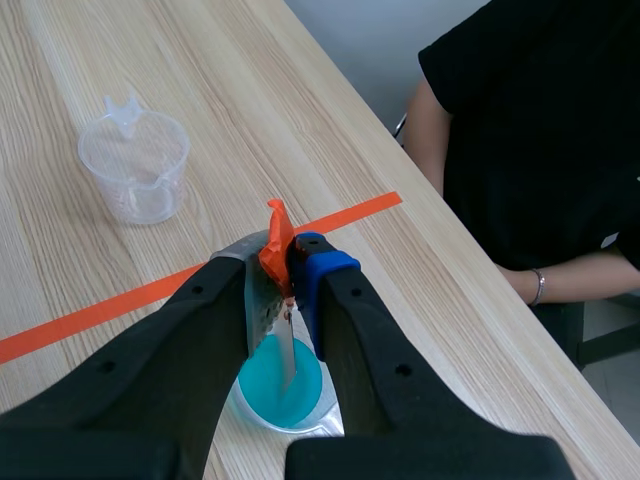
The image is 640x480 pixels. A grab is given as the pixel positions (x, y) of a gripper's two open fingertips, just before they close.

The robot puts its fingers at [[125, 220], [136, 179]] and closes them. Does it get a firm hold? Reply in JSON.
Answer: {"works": true}

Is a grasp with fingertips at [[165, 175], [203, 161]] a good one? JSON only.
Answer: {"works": false, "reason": "slips"}

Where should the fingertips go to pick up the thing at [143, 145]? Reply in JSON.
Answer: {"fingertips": [[73, 149], [117, 155]]}

